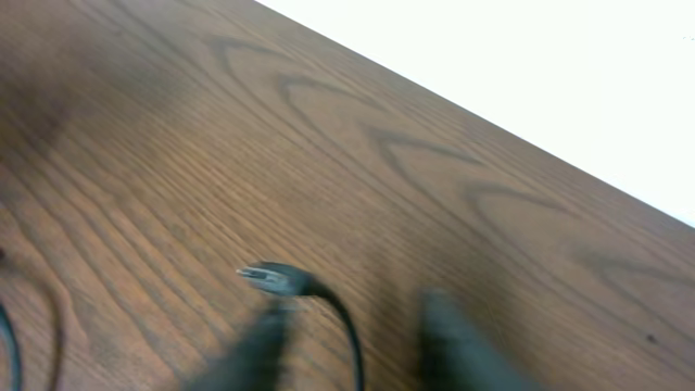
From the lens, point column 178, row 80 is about 32.2 centimetres away.
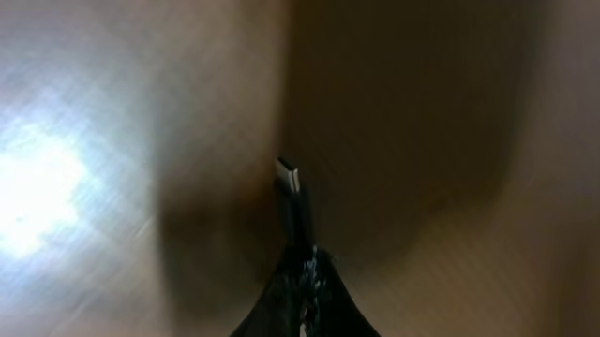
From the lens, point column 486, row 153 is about 11.0 centimetres away.
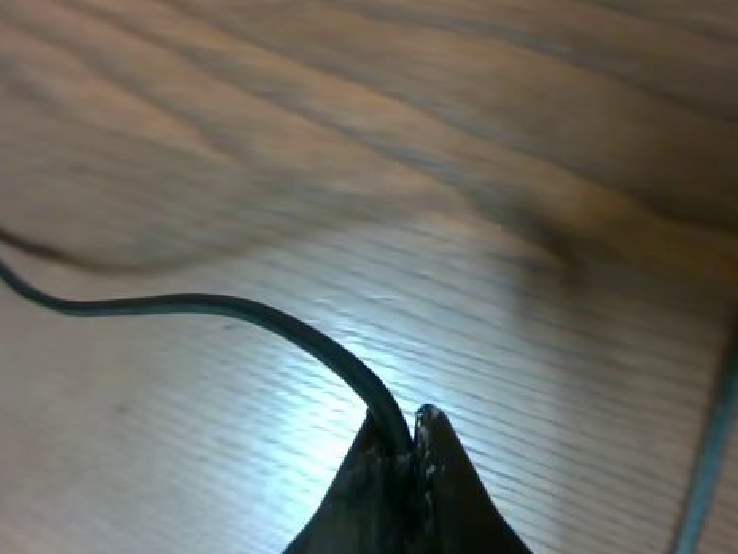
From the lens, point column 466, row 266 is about 14.1 centimetres away.
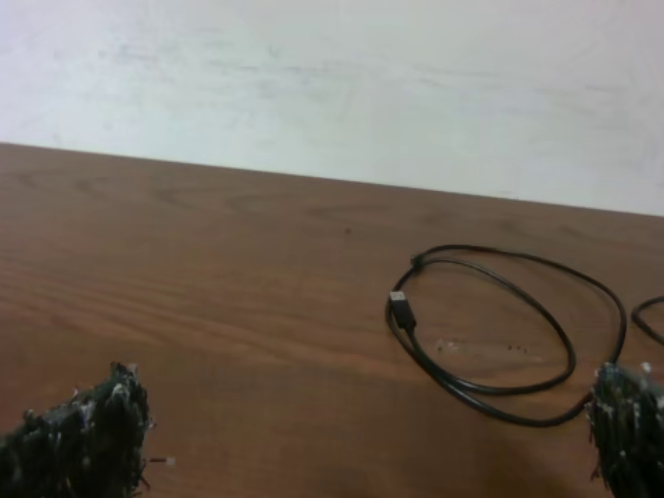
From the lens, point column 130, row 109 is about 64.1 centimetres away.
